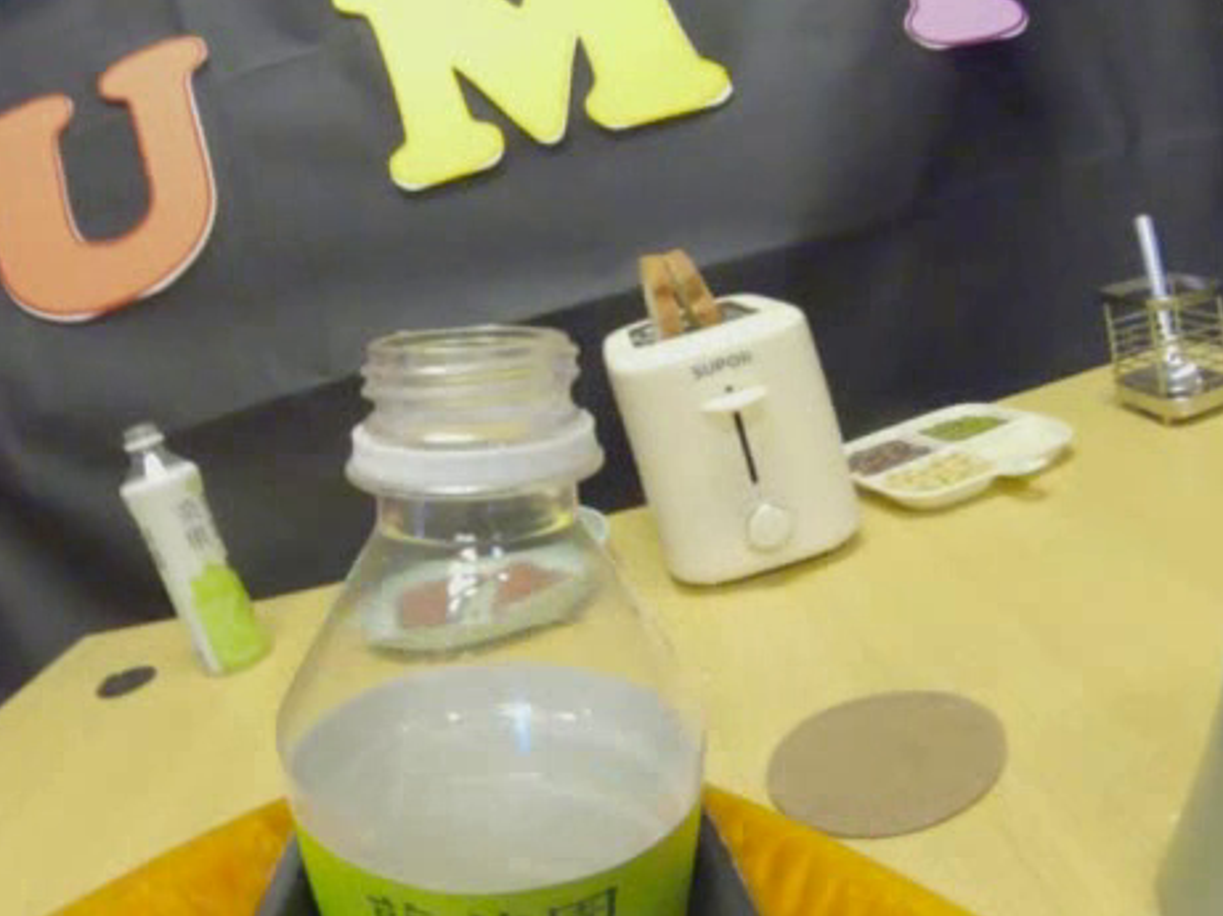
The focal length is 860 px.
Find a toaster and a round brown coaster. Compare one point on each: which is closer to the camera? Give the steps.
Toaster: at (730, 415), depth ≈ 46.5 cm
Round brown coaster: at (882, 768), depth ≈ 28.4 cm
Compare the depths: 28.4 < 46.5
Answer: round brown coaster
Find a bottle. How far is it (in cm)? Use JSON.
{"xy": [494, 720], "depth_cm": 10.0}
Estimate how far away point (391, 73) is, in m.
0.751
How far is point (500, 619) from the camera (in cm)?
10.5
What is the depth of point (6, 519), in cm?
77.8
